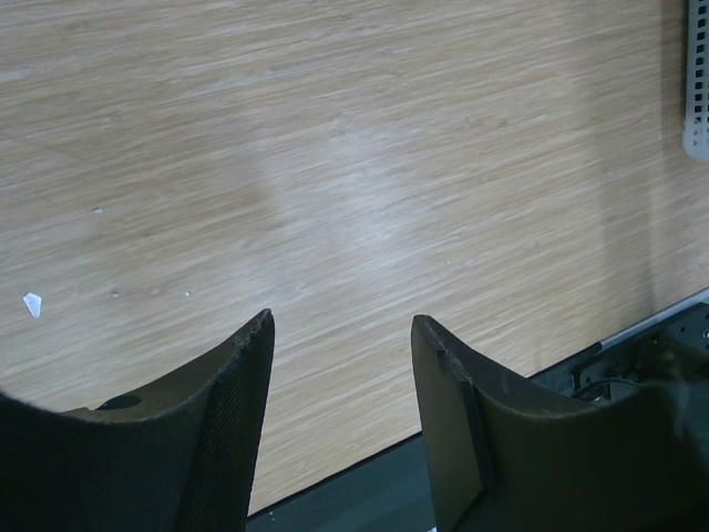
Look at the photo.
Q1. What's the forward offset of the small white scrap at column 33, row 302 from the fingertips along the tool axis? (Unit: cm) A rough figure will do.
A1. about 8 centimeters

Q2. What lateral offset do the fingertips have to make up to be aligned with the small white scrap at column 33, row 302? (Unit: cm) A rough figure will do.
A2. left 20 centimeters

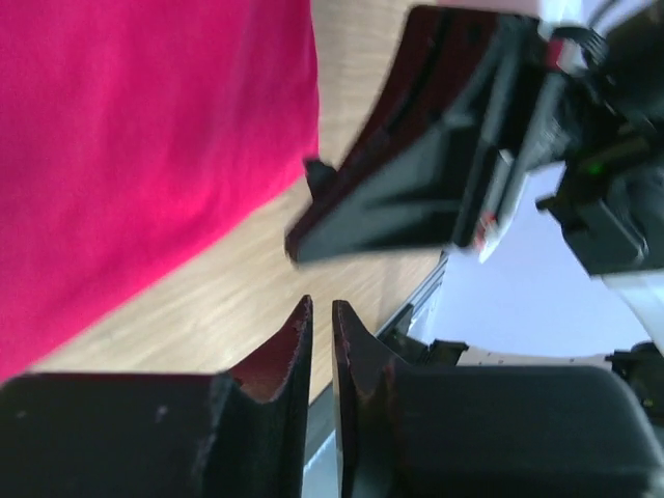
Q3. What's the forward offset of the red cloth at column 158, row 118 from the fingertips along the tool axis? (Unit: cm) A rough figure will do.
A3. about 8 centimeters

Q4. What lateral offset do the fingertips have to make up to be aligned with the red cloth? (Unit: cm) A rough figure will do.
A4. left 7 centimeters

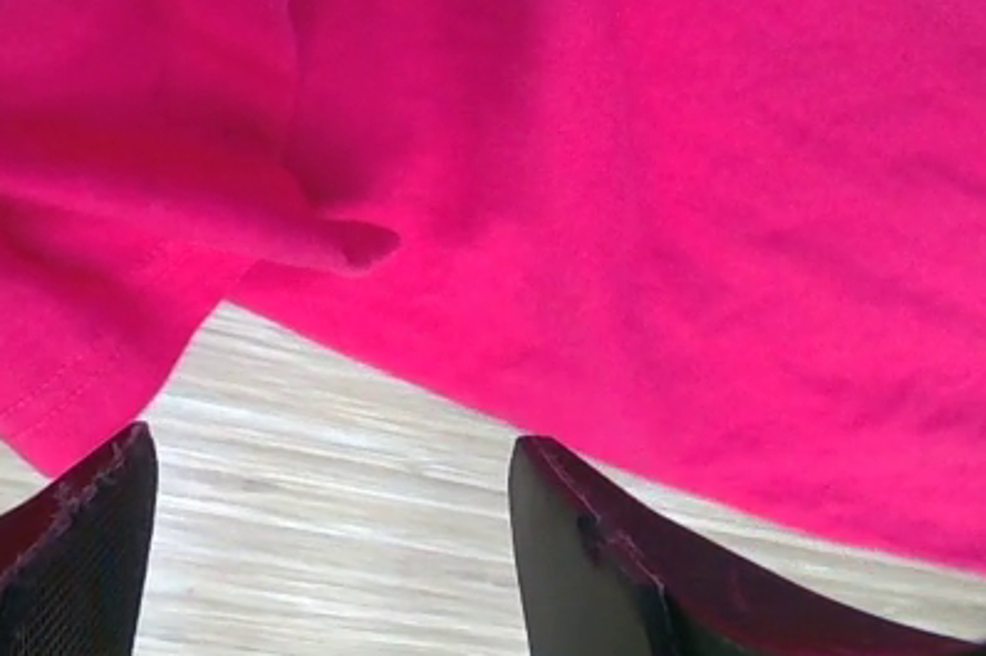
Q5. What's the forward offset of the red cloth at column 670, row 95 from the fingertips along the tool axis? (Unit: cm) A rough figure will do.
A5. about 11 centimeters

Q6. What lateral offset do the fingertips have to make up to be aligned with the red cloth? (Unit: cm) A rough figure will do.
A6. right 8 centimeters

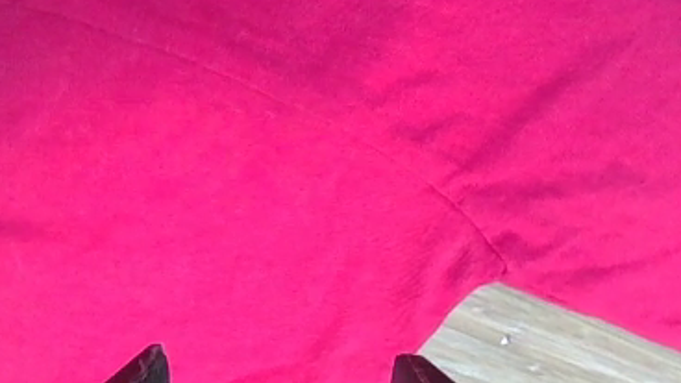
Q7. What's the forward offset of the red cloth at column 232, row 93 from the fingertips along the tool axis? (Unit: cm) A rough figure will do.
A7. about 8 centimeters

